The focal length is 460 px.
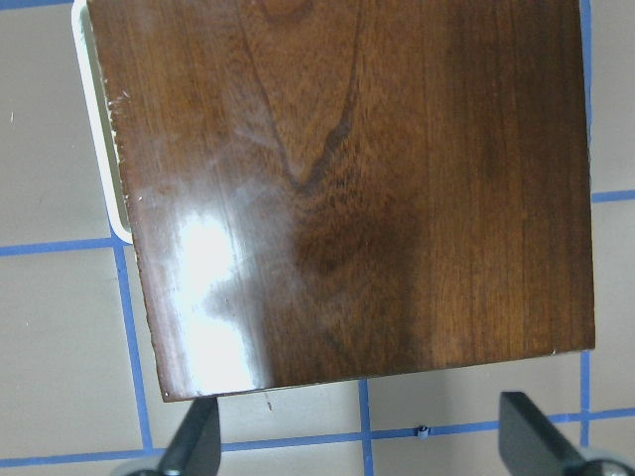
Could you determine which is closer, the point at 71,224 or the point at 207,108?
the point at 207,108

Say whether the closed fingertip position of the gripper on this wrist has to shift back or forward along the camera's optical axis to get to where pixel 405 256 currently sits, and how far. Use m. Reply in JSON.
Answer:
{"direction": "forward", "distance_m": 0.102}

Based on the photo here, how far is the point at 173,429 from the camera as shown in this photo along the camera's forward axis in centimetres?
50.5

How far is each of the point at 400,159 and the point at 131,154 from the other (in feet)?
0.482

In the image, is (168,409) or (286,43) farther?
(168,409)

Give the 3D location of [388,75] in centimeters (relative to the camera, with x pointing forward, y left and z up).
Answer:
(24.7, -3.7, 8.8)

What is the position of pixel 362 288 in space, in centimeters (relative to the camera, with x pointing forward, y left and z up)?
(26.5, -2.4, -2.8)

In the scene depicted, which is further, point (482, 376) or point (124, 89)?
point (482, 376)

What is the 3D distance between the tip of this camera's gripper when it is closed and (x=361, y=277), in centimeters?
11.0

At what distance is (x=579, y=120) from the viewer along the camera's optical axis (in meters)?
0.253

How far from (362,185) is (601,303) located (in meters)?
0.381

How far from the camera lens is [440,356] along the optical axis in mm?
273

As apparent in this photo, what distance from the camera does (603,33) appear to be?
45.4cm

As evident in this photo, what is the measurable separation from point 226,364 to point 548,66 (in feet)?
0.803

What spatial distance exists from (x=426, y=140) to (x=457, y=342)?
0.391 ft

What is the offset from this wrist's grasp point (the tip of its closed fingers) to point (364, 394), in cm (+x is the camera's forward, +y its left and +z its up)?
(34.2, -3.6, -11.1)

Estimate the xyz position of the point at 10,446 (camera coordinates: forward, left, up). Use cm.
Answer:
(50.5, 34.2, -22.9)

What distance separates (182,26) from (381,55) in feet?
0.348

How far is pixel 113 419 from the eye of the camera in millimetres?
502

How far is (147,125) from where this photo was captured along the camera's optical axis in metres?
0.248

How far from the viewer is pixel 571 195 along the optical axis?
259 millimetres

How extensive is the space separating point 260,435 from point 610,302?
1.336 ft

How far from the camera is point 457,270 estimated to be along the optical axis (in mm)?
264

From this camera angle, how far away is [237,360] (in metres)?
0.270

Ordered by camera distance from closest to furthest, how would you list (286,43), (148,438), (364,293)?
1. (286,43)
2. (364,293)
3. (148,438)

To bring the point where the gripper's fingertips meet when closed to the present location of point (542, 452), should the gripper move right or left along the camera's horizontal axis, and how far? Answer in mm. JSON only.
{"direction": "right", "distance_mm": 44}

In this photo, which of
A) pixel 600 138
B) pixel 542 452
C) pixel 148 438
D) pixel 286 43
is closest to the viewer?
pixel 542 452
